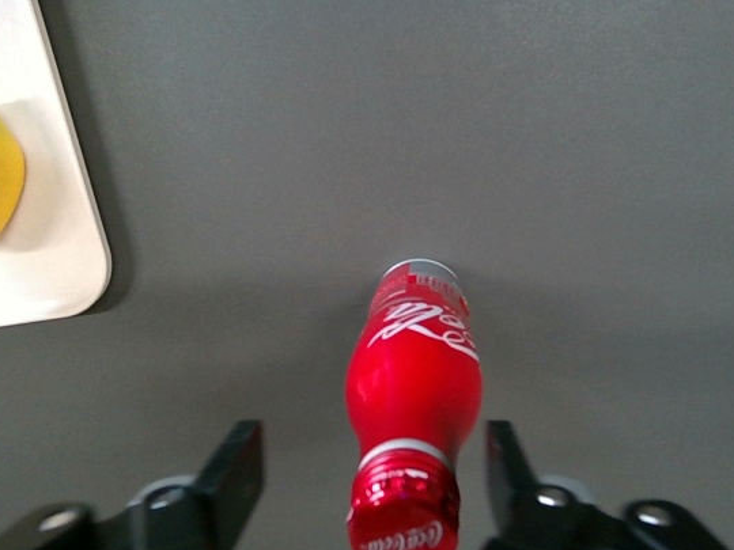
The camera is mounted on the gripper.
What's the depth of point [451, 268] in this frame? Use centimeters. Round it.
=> The depth is 29 centimeters.
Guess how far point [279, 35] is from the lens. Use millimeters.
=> 264 millimeters.
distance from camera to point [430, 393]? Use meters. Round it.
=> Somewhere near 0.15 meters.
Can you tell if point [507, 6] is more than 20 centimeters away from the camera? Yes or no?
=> yes
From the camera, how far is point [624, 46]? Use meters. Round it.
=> The camera is 0.25 meters from point [624, 46].
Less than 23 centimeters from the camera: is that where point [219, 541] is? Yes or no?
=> yes
